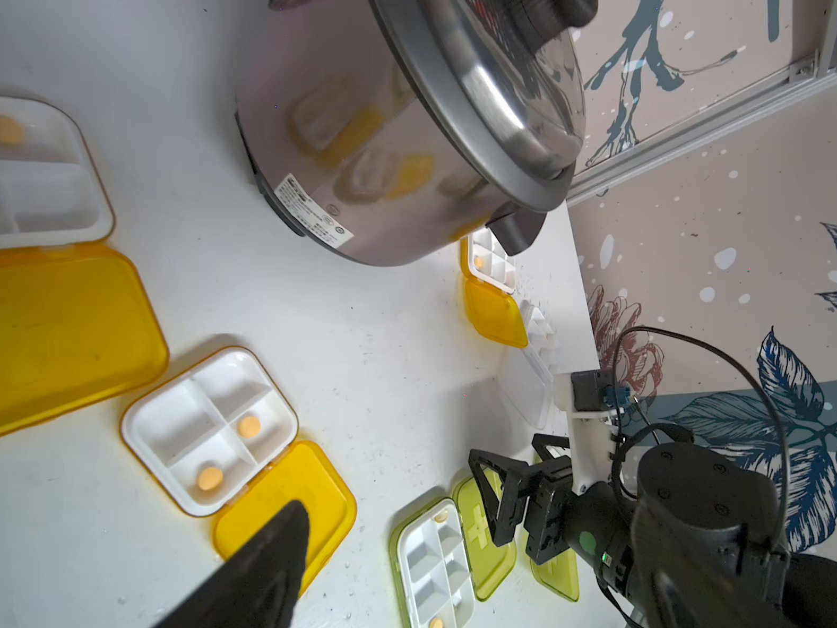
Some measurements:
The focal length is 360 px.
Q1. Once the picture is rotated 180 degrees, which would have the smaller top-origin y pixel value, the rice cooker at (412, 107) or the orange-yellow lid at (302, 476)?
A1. the orange-yellow lid

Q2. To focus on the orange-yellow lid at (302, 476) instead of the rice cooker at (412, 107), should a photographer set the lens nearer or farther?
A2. farther

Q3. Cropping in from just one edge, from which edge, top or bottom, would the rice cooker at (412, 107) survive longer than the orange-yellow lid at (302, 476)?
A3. bottom

